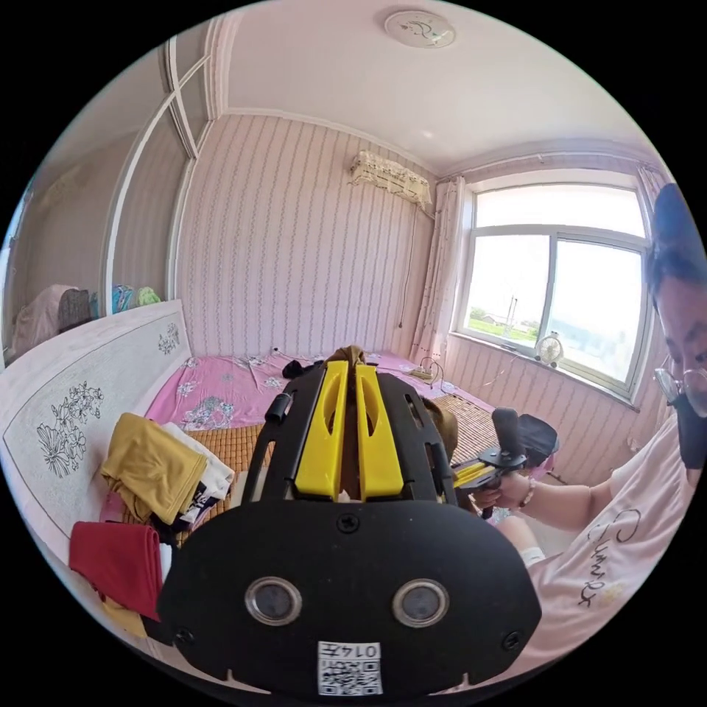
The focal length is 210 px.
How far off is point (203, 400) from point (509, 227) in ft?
12.17

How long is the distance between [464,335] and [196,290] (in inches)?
118.39

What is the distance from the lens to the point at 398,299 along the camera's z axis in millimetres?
2573

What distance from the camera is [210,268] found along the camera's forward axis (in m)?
1.55

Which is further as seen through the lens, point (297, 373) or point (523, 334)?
point (523, 334)

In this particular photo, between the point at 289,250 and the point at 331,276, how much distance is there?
0.52 metres

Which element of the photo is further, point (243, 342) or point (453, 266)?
point (453, 266)

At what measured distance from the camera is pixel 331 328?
229.6 centimetres

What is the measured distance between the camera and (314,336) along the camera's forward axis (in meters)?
2.24

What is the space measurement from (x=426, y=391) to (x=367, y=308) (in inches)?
48.53

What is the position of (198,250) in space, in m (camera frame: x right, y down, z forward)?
(-1.484, -1.042, 1.442)

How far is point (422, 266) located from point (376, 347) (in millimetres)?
1291

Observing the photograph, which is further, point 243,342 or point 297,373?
point 243,342

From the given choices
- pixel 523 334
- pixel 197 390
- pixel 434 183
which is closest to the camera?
pixel 197 390

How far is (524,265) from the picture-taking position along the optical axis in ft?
6.11

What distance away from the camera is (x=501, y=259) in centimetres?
212.3

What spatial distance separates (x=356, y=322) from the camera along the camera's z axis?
7.931ft

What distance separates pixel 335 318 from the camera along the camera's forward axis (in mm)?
2282

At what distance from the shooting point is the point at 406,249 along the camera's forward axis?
2.41 meters

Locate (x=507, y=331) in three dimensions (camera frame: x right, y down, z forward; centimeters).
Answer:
(181.3, -36.3, 209.3)

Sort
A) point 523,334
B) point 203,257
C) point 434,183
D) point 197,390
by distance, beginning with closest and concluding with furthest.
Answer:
1. point 197,390
2. point 203,257
3. point 523,334
4. point 434,183

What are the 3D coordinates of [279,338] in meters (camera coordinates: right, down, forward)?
(-0.806, -0.239, 2.075)

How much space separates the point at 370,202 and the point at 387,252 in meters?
0.64
